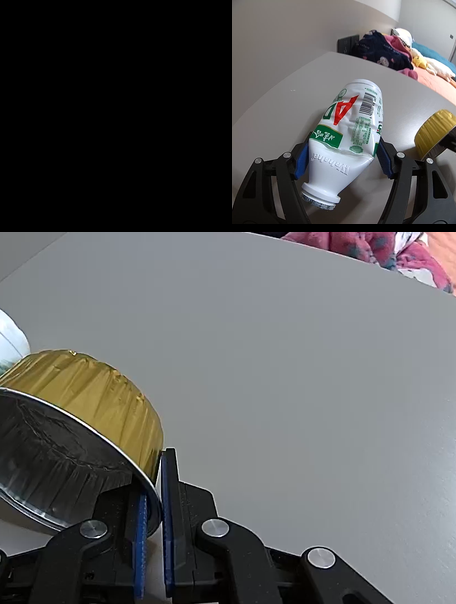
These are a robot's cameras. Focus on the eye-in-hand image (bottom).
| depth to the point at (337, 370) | 0.16 m |
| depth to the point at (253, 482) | 0.14 m |
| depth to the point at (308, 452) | 0.14 m |
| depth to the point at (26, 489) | 0.12 m |
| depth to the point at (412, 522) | 0.12 m |
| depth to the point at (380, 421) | 0.14 m |
